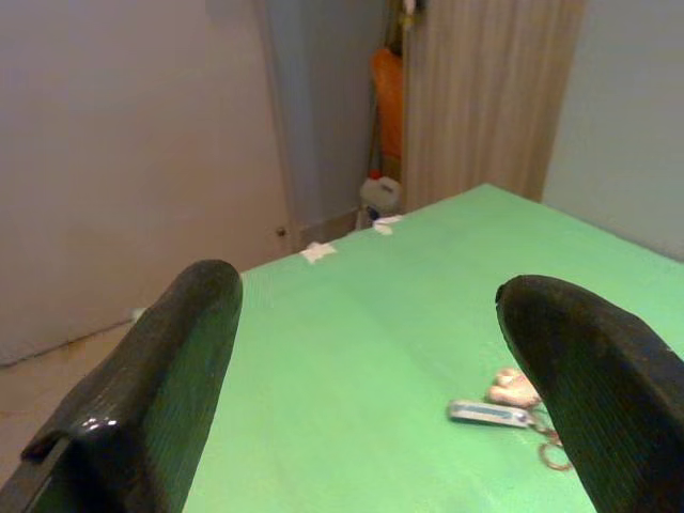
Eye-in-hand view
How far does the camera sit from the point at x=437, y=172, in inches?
41.2 inches
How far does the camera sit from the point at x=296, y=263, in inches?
24.0 inches
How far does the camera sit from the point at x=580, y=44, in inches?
22.4 inches
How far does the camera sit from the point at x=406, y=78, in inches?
40.3 inches
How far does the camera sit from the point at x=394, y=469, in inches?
13.4 inches
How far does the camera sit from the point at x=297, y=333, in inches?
19.1 inches
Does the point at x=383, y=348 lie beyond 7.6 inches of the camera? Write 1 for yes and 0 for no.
1
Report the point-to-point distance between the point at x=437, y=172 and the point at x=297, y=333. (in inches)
27.1 inches
